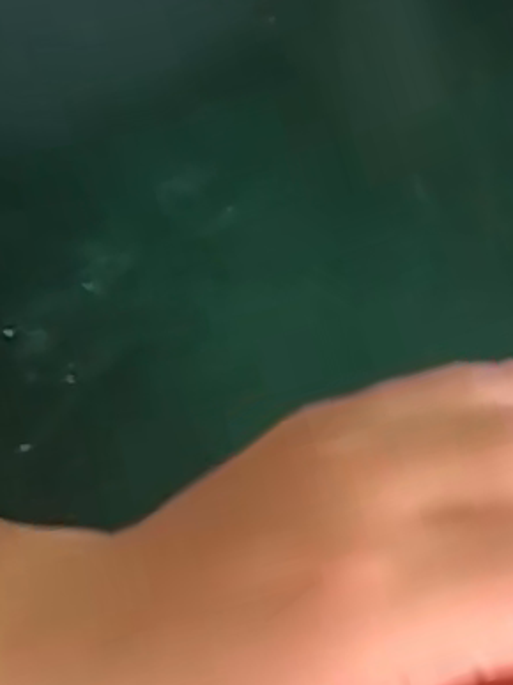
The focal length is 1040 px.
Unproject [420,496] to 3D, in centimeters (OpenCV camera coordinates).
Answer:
(2.8, 2.6, 18.4)

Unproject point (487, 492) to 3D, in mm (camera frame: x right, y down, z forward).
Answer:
(41, 26, 186)

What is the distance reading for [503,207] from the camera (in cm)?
36.9

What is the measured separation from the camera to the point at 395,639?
17.2cm

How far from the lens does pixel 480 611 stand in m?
0.172

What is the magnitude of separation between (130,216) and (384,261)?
9.9cm

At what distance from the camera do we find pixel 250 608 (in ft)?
0.594

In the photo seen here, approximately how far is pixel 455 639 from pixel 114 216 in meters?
0.260

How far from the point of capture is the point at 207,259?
387mm

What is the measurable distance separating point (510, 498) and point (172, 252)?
0.228 meters

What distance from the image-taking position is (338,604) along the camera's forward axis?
173 millimetres

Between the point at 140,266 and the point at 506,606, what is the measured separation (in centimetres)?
24.0

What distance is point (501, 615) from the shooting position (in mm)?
173

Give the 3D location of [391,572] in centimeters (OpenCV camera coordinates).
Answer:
(2.2, 3.6, 17.2)

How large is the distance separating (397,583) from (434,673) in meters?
0.016

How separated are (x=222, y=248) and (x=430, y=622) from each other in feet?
0.772

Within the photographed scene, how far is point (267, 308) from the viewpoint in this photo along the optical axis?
1.225 feet

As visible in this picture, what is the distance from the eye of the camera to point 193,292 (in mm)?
373
